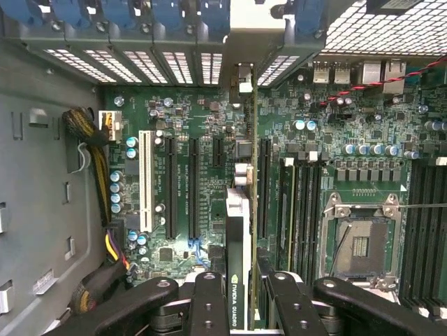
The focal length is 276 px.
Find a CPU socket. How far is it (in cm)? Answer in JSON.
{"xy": [359, 245], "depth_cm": 26.0}
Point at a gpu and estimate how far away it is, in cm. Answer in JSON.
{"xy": [239, 231], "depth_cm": 12.8}
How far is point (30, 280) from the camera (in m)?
0.15
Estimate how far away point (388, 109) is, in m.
0.25
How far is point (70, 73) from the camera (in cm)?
18.6
